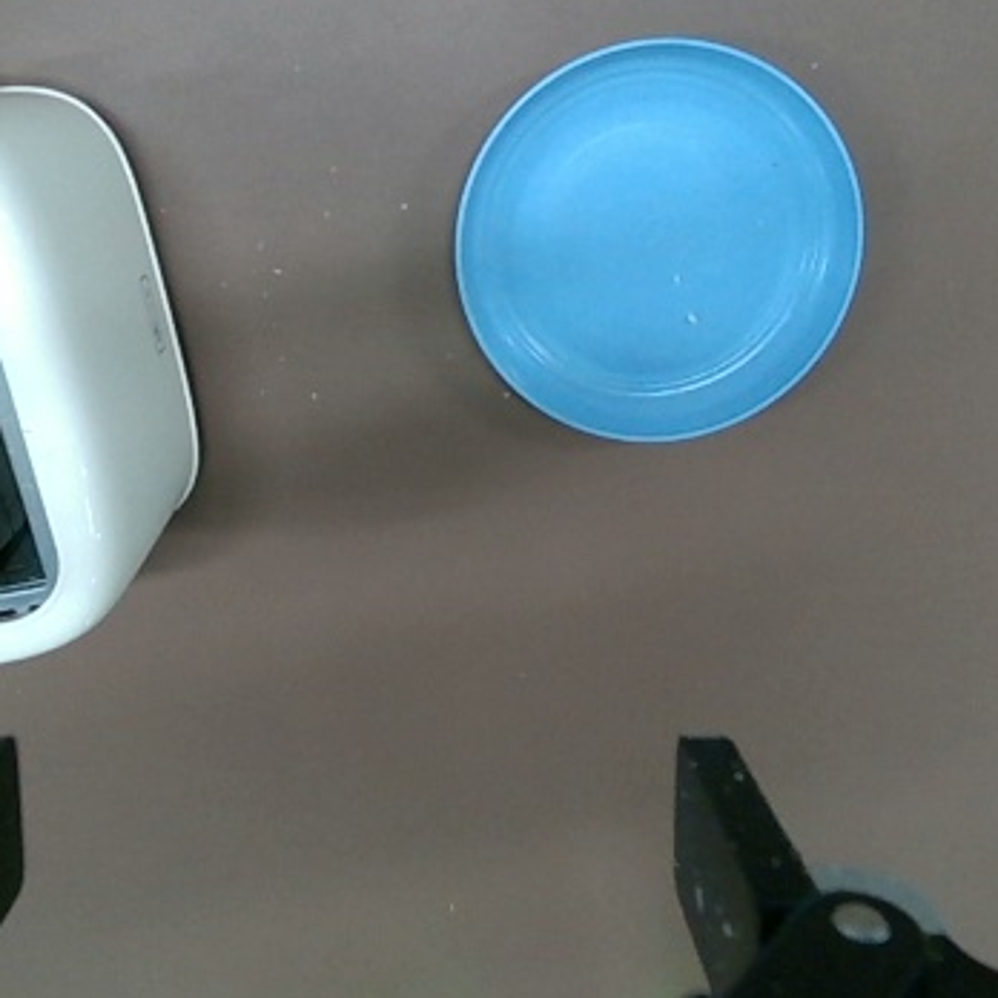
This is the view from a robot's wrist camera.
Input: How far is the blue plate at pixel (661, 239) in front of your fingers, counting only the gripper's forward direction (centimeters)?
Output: Looks like 40 cm.
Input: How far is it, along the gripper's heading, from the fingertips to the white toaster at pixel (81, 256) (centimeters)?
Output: 29 cm along the approach axis.
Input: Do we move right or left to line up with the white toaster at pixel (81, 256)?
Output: The white toaster at pixel (81, 256)? left.
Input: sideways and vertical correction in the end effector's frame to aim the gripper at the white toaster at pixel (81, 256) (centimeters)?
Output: Go 13 cm left and 7 cm up.
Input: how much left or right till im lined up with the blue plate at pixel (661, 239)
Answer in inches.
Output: It's 5 in right.
